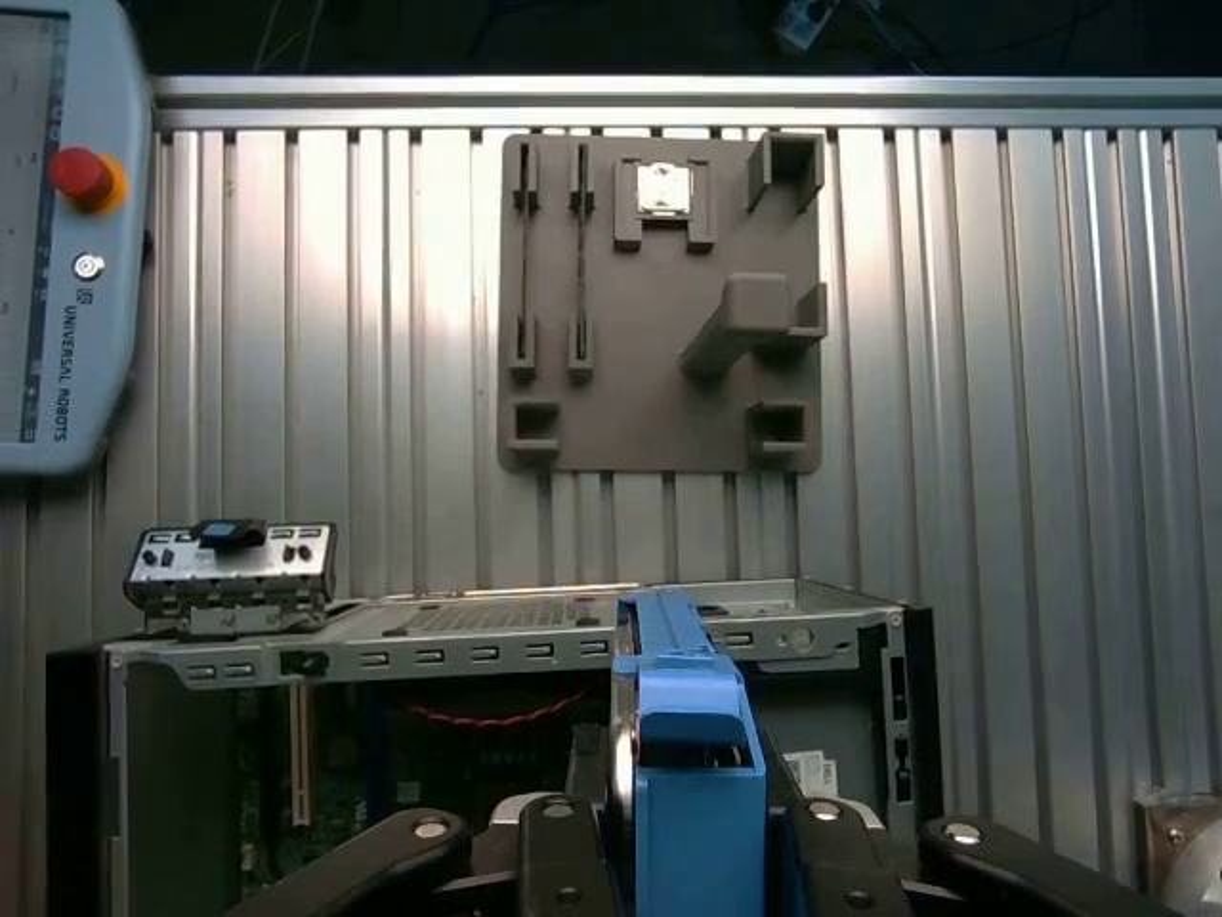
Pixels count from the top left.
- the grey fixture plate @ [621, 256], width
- 0.200 m
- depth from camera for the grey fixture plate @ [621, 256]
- 0.485 m
